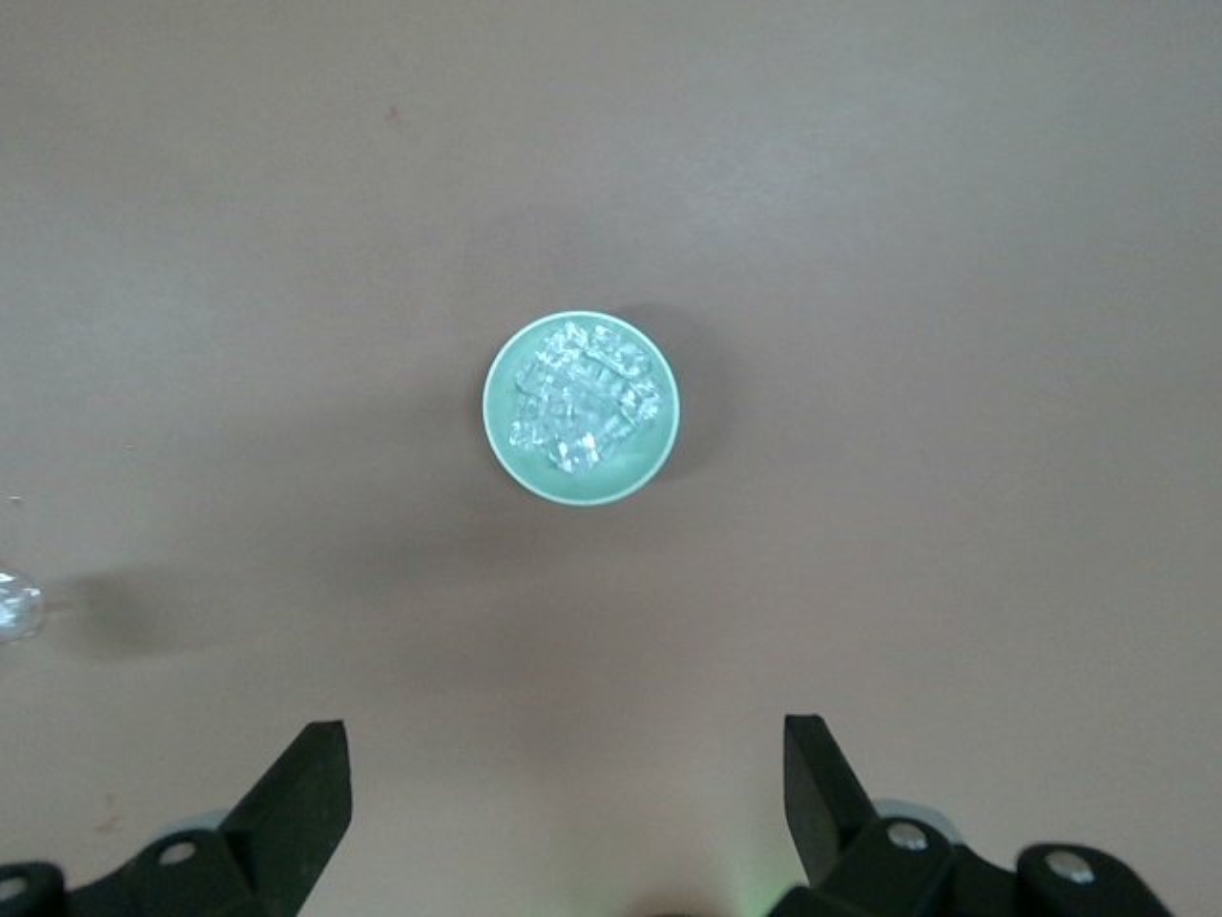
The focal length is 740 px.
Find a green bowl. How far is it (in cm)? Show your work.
Position in the image: (638, 459)
Edges: (484, 408), (678, 408)
Apparent size = 678 - 484 = 194 px
Real size ≈ 13.4 cm
Depth = focal length * real size / apparent size = 740 * 13.4 / 194 = 51.1 cm
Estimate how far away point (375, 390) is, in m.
0.562
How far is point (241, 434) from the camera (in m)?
0.578
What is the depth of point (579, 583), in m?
0.591
